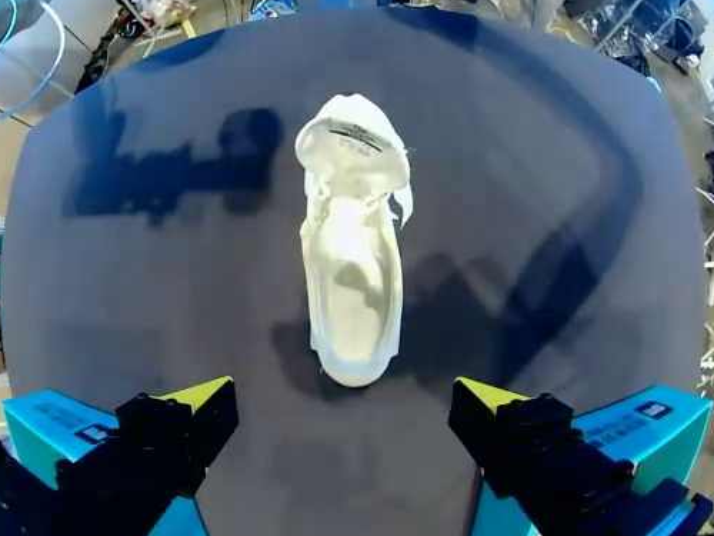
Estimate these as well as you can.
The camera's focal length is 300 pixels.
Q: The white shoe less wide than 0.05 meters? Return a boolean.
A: false
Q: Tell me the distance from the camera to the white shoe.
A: 0.190 meters
